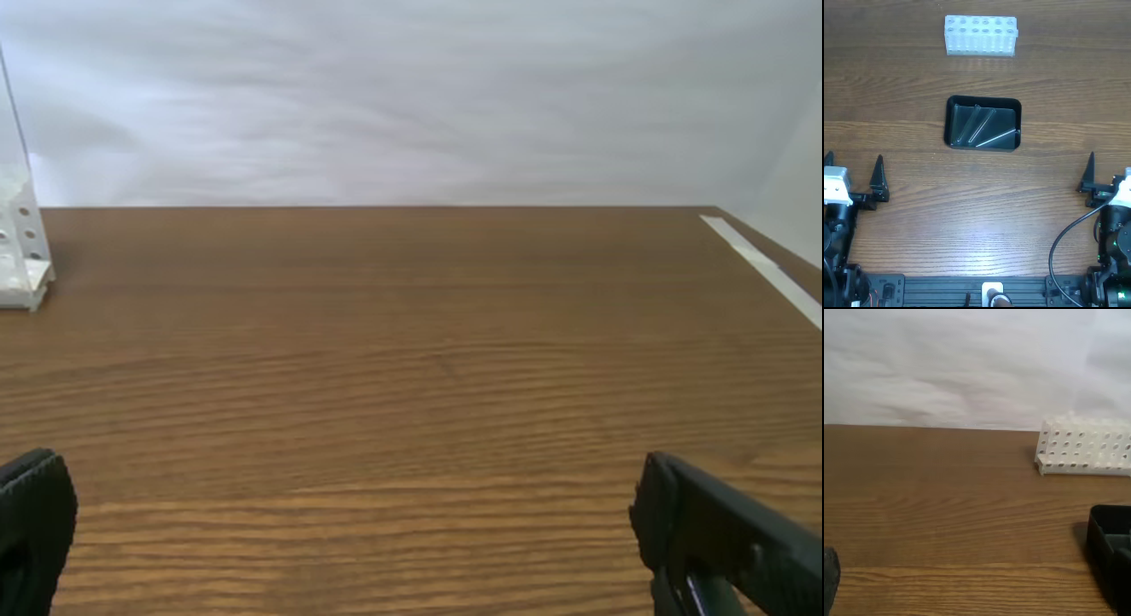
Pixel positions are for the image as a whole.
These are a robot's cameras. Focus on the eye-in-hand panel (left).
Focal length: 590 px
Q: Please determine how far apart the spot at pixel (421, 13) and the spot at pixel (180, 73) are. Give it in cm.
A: Approximately 22.9cm
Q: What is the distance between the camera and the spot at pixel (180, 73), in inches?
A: Approximately 20.4in
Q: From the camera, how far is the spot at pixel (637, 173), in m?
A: Approximately 0.696m
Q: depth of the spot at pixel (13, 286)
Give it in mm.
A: Approximately 404mm
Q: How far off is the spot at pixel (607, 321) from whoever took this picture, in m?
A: Approximately 0.497m
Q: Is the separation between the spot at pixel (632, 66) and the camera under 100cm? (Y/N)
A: Y
